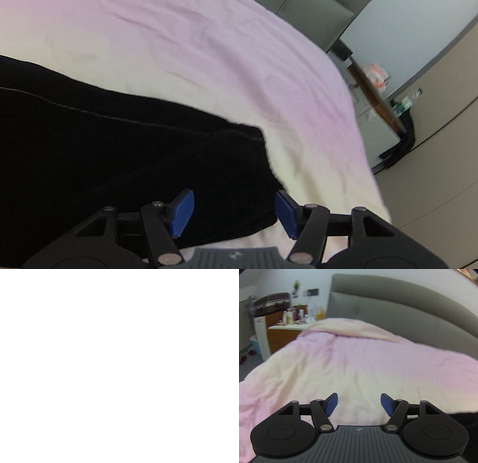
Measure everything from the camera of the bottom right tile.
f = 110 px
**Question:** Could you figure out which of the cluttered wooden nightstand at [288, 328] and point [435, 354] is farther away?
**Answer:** the cluttered wooden nightstand at [288, 328]

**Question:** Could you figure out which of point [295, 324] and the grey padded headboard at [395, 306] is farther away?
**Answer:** point [295, 324]

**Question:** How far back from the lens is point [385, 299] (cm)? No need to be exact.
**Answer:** 77 cm

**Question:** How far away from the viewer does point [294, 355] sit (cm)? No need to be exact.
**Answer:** 40 cm

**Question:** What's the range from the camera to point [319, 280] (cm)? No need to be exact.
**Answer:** 94 cm

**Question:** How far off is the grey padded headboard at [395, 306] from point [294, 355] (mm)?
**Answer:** 793 mm

